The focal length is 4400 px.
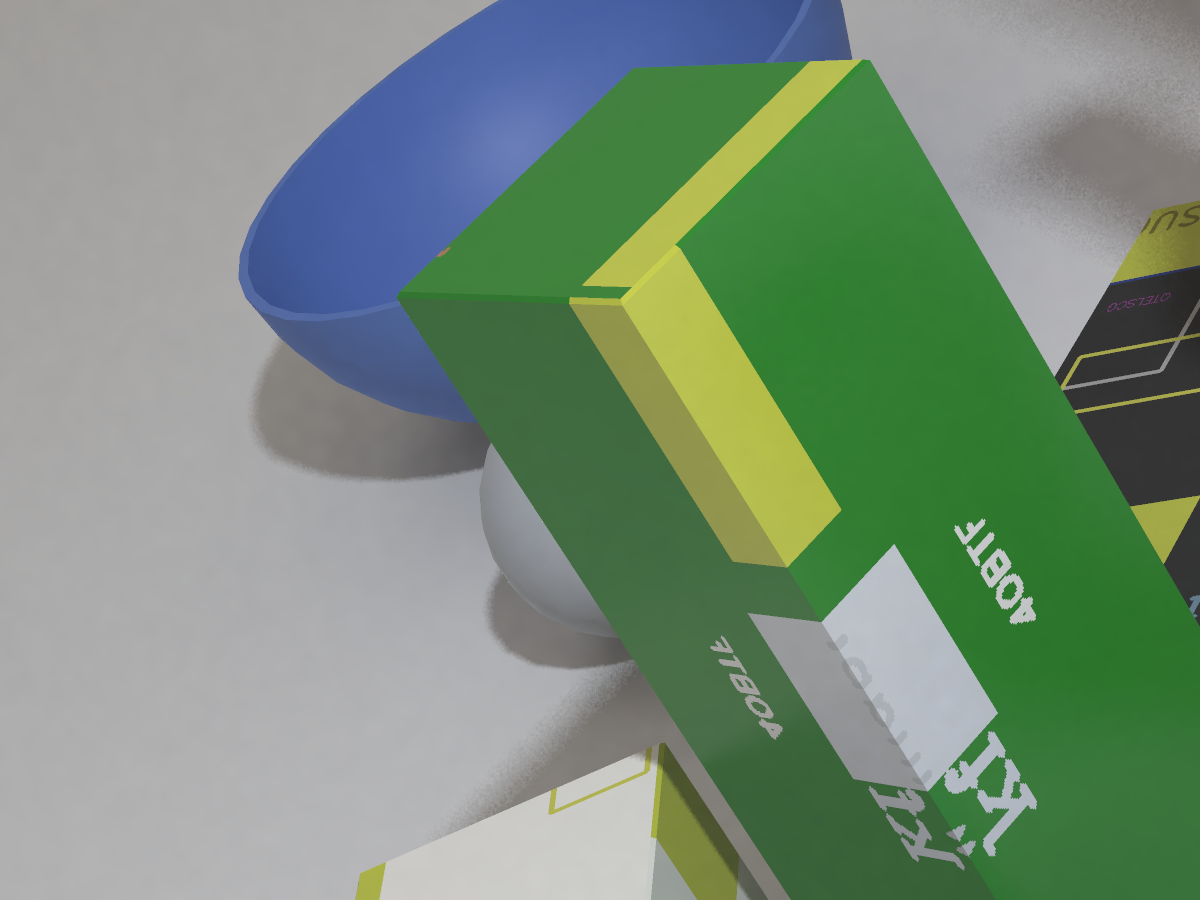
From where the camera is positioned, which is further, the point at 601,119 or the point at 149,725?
the point at 149,725

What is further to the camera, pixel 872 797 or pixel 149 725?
pixel 149 725

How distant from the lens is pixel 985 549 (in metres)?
0.78

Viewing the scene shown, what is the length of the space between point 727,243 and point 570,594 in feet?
0.97

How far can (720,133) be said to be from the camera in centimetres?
76.5

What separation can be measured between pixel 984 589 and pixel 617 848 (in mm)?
98

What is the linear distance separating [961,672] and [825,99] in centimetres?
10.5

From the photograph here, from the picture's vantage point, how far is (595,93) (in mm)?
1261

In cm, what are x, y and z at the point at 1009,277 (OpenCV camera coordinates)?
(10.4, -4.4, 111.7)

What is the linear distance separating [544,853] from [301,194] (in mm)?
421

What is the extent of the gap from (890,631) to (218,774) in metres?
0.39

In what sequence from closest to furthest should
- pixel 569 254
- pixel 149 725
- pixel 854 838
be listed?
1. pixel 569 254
2. pixel 854 838
3. pixel 149 725

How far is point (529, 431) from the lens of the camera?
78.4cm

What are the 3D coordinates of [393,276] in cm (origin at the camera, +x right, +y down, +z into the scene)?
(-5.8, -4.9, 124.1)

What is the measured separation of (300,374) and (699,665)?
1.709 ft

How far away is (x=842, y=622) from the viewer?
761mm

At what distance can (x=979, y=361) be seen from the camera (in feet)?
2.55

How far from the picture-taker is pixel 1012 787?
0.79 metres

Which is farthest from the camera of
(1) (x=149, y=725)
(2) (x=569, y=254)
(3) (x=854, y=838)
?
(1) (x=149, y=725)

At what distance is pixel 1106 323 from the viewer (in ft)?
3.39

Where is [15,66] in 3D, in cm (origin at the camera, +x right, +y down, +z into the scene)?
(-22.7, -14.9, 170.8)

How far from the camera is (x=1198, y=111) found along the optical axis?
1.14 meters
